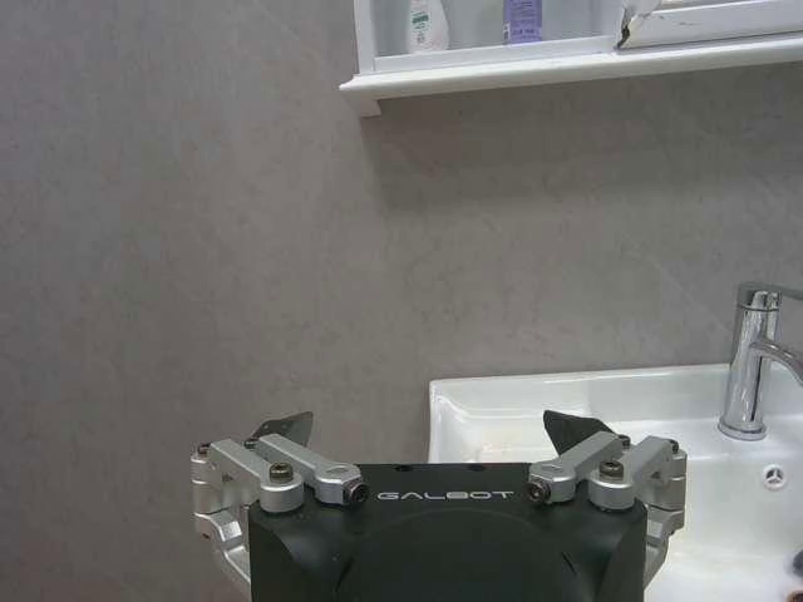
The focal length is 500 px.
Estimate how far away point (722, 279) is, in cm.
65.8
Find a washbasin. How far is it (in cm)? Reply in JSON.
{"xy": [734, 551], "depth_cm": 56.5}
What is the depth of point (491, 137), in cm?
63.8
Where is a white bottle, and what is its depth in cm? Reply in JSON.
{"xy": [428, 25], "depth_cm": 53.8}
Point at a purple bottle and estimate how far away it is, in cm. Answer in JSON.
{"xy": [520, 21], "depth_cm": 53.7}
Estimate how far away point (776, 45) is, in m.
0.490
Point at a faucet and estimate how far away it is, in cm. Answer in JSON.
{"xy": [757, 348], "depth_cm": 57.8}
